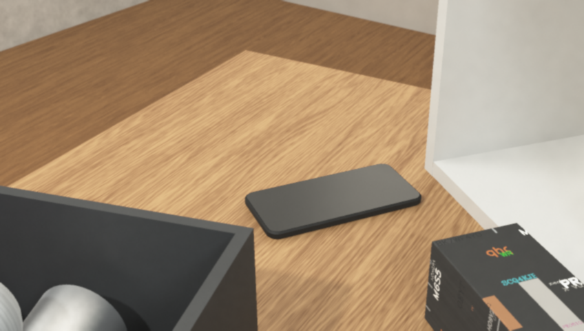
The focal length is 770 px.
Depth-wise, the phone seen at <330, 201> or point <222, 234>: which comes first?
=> point <222, 234>
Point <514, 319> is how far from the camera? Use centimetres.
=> approximately 48.0 cm
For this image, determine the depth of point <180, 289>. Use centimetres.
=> approximately 51.8 cm
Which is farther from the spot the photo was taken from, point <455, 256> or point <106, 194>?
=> point <106, 194>
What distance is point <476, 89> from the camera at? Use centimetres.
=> approximately 74.5 cm
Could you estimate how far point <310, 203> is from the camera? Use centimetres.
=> approximately 71.9 cm
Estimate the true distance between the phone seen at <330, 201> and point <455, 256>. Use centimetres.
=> approximately 20.2 cm
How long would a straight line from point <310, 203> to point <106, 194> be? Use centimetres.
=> approximately 20.0 cm
